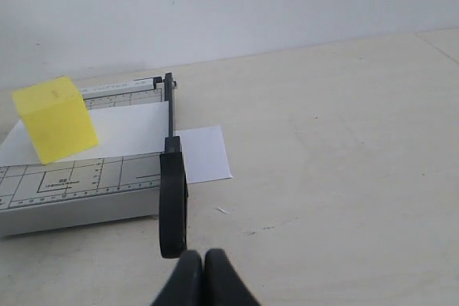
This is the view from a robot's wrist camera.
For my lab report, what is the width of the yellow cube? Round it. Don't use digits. six centimetres
